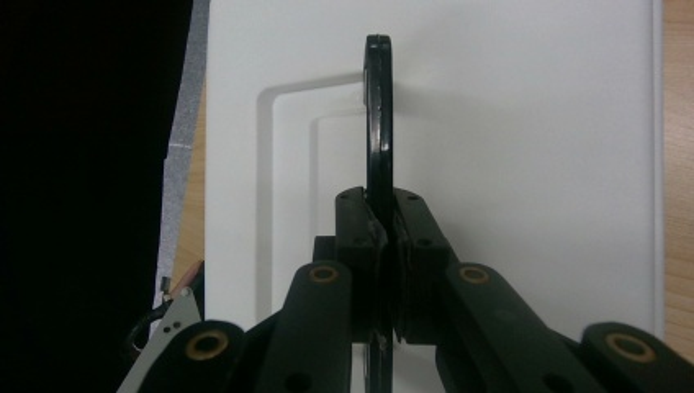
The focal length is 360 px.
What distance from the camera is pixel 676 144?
221mm

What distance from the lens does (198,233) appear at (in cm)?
39.9

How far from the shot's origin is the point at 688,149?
0.22 metres

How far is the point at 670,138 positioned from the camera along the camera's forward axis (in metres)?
0.22

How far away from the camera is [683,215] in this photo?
8.62 inches

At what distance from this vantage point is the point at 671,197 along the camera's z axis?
221 mm

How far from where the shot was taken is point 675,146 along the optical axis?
0.727 feet

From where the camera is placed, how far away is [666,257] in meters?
0.22

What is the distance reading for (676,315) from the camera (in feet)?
0.72
